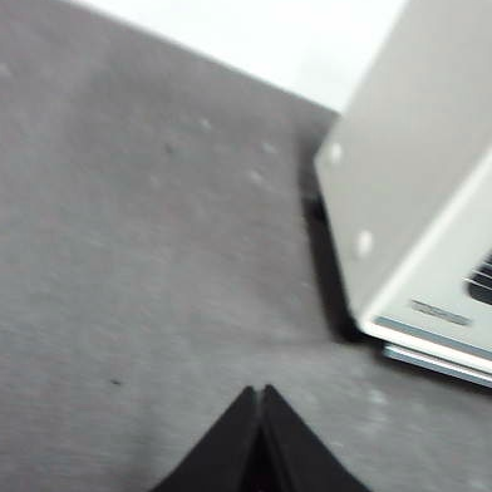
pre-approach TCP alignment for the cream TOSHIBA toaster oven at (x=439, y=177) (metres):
right: 0.089 / up: 0.011
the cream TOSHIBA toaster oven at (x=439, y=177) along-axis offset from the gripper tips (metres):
0.180
